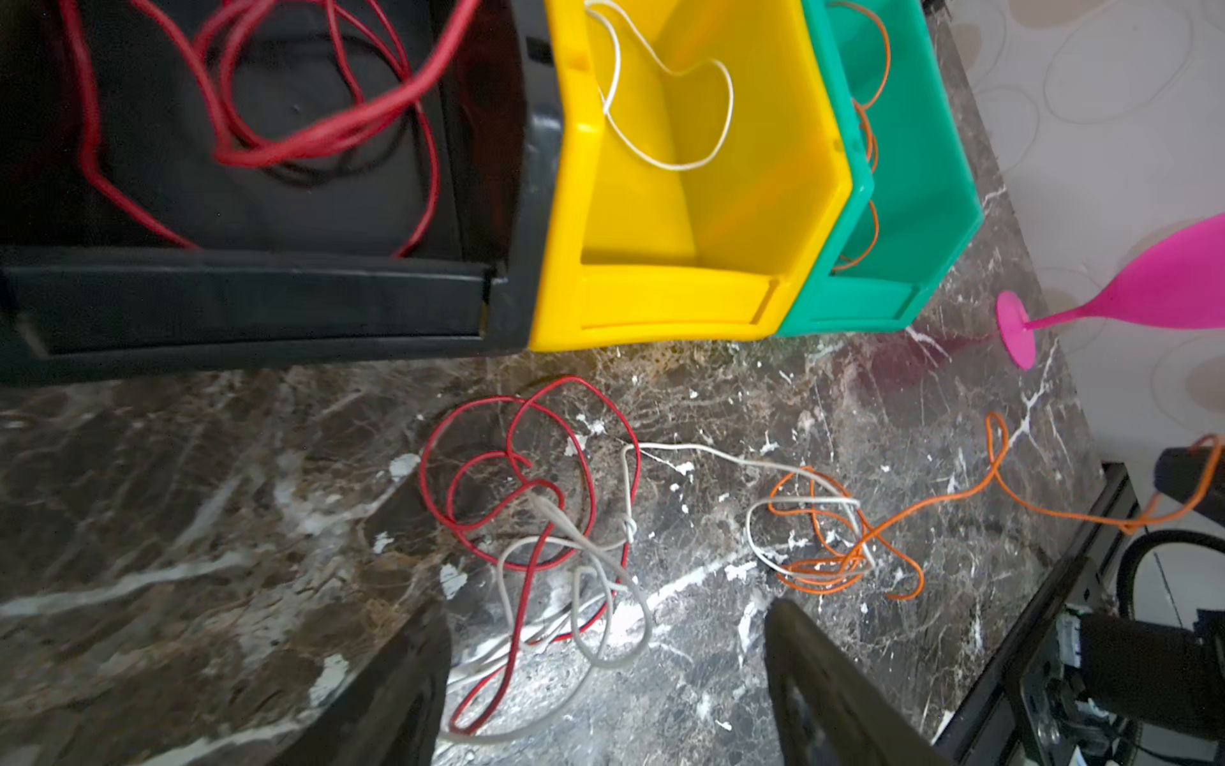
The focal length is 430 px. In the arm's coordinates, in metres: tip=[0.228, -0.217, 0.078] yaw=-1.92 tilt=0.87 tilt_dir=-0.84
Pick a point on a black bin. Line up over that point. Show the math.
Black bin: pixel (265, 292)
Where the gripper would land: (514, 582)
Error right in the picture: about -0.077 m
Error up in the picture: about 0.070 m
Picture right, in the arm's axes = (cos(yaw), sin(yaw)) = (cos(-1.92), sin(-1.92)) = (-0.342, -0.940)
Picture up, in the arm's axes = (-sin(yaw), cos(yaw)) = (0.940, -0.342)
Move = error right * picture right + error up * picture up = -0.077 * (-0.342, -0.940) + 0.070 * (0.940, -0.342) = (0.092, 0.048) m
Goal = tip + move = (0.228, -0.217) + (0.092, 0.048) = (0.320, -0.169) m
Length of the move = sqrt(0.092^2 + 0.048^2) = 0.104 m
Already lined up (within 0.02 m)? 0.104 >= 0.02, so no
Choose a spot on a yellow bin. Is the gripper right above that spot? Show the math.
Yellow bin: pixel (662, 311)
Where the gripper would land: (514, 582)
Error right in the picture: about 0.040 m
Error up in the picture: about 0.090 m
Picture right, in the arm's axes = (cos(yaw), sin(yaw)) = (cos(-1.92), sin(-1.92)) = (-0.342, -0.940)
Picture up, in the arm's axes = (-sin(yaw), cos(yaw)) = (0.940, -0.342)
Move = error right * picture right + error up * picture up = 0.040 * (-0.342, -0.940) + 0.090 * (0.940, -0.342) = (0.071, -0.068) m
Goal = tip + move = (0.228, -0.217) + (0.071, -0.068) = (0.299, -0.285) m
Length of the move = sqrt(0.071^2 + (-0.068)^2) = 0.098 m
Lined up (within 0.02 m)? 0.098 >= 0.02, so no
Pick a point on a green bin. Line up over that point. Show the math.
Green bin: pixel (862, 311)
Where the gripper would land: (514, 582)
Error right in the picture: about 0.171 m
Error up in the picture: about 0.118 m
Picture right, in the arm's axes = (cos(yaw), sin(yaw)) = (cos(-1.92), sin(-1.92)) = (-0.342, -0.940)
Picture up, in the arm's axes = (-sin(yaw), cos(yaw)) = (0.940, -0.342)
Move = error right * picture right + error up * picture up = 0.171 * (-0.342, -0.940) + 0.118 * (0.940, -0.342) = (0.052, -0.201) m
Goal = tip + move = (0.228, -0.217) + (0.052, -0.201) = (0.280, -0.418) m
Length of the move = sqrt(0.052^2 + (-0.201)^2) = 0.208 m
Already lined up (within 0.02 m)? 0.208 >= 0.02, so no
